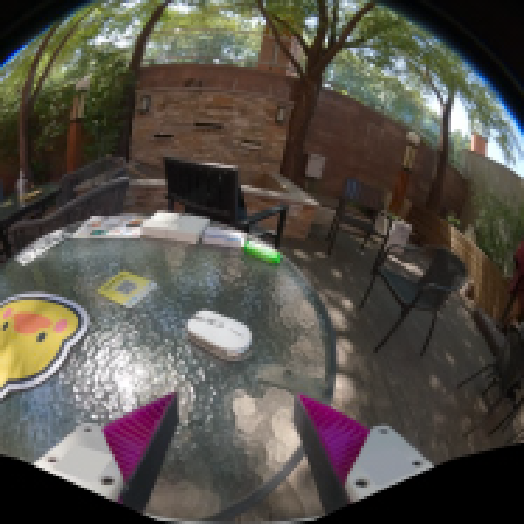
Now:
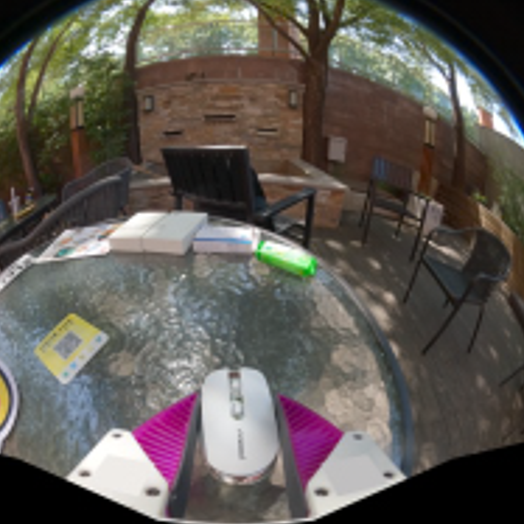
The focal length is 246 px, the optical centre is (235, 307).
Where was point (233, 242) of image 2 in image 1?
[229, 240]
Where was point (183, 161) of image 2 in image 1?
[182, 171]
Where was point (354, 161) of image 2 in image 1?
[330, 178]
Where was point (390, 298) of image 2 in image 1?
[348, 304]
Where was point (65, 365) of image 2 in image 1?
[128, 297]
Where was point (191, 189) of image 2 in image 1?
[185, 195]
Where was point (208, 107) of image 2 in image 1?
[200, 115]
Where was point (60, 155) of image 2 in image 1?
[54, 144]
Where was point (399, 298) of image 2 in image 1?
[356, 304]
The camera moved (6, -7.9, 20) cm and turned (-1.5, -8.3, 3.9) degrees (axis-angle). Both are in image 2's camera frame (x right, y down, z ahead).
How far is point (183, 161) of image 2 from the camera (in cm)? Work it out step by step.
In image 1: (182, 171)
Lens distortion: too large to triangulate
Depth ≈ 84.4 cm
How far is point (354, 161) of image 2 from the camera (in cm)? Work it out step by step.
In image 1: (330, 178)
Lens distortion: too large to triangulate
Depth ≈ 343.6 cm
